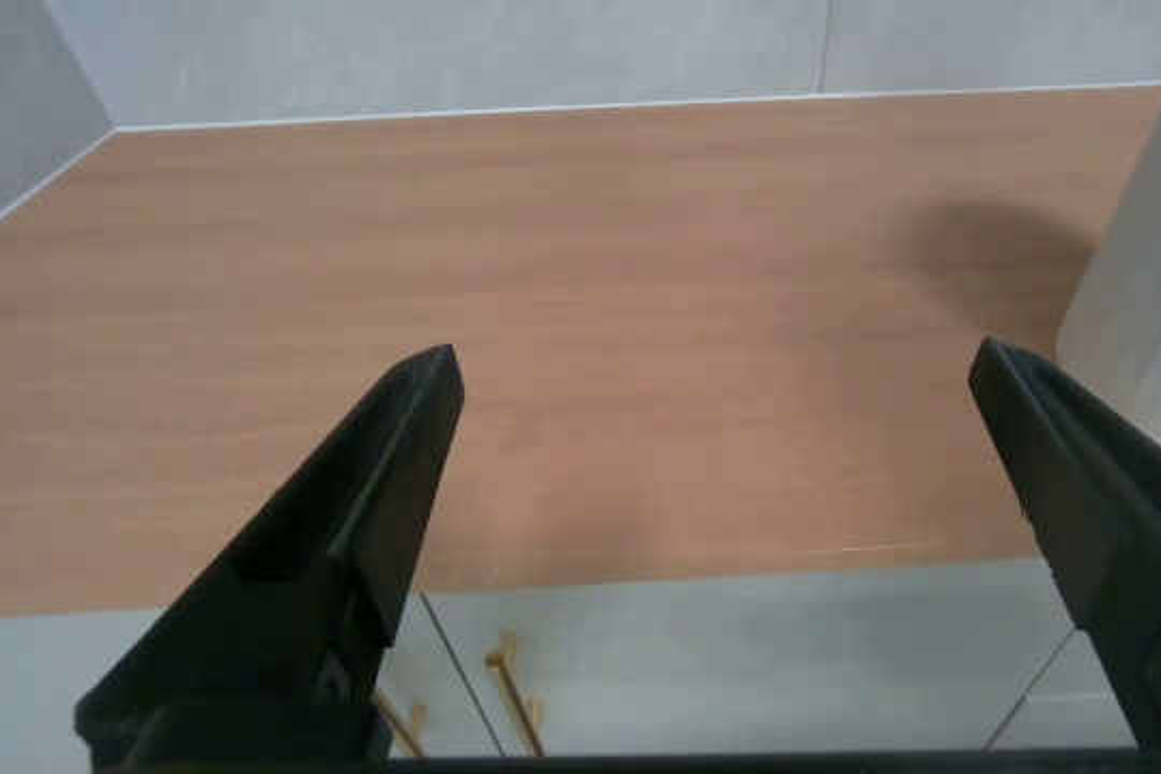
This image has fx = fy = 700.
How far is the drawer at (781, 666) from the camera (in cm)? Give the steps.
Real size ≈ 38.8 cm
Endpoints: (472, 684), (1054, 651)
Apparent size = √((1054 - 472)² + (684 - 651)²) = 583 px
Distance from the camera = focal length × real size / apparent size = 700 × 38.8 / 583 = 46.6 cm
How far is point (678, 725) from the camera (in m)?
0.53
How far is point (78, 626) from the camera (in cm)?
33.9
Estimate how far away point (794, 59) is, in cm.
75.1
